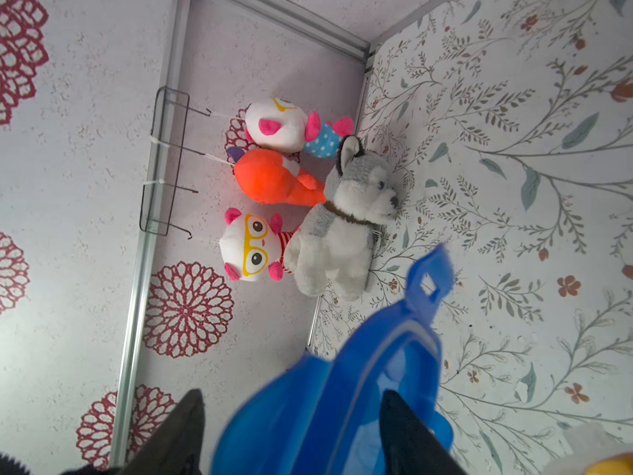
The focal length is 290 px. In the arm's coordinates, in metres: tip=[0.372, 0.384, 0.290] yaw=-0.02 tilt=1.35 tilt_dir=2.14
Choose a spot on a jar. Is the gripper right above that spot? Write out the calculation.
Jar: pixel (619, 473)
Going straight down, the gripper lands at: (424, 408)
Error right in the picture ~ 0.008 m
Error up in the picture ~ -0.023 m
Picture right, in the arm's axes = (cos(yaw), sin(yaw)) = (cos(-0.02), sin(-0.02)) = (1.000, -0.020)
Picture up, in the arm's axes = (-sin(yaw), cos(yaw)) = (0.020, 1.000)
Move = error right * picture right + error up * picture up = 0.008 * (1.000, -0.020) + (-0.023) * (0.020, 1.000) = (0.008, -0.023) m
New position = tip + move = (0.372, 0.384) + (0.008, -0.023) = (0.380, 0.361) m
Distance to move = sqrt(0.008**2 + (-0.023)**2) = 0.024 m
Lined up (within 0.02 m)? 0.024 >= 0.02, so no
